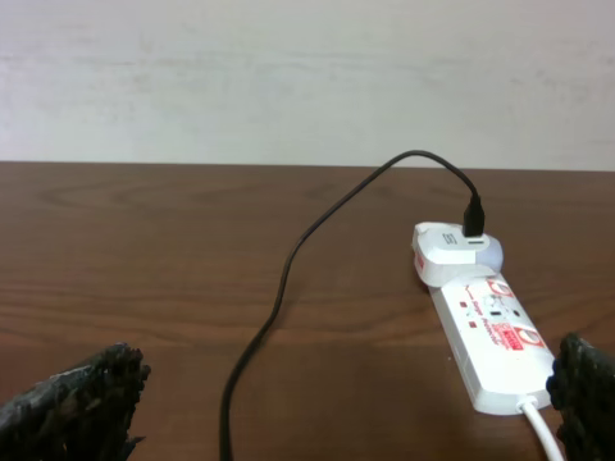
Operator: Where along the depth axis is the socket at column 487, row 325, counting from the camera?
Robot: Around 30 cm.
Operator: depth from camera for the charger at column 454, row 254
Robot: 33 cm, roughly.
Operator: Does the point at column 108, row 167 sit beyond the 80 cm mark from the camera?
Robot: No
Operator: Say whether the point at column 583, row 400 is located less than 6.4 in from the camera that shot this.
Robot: Yes
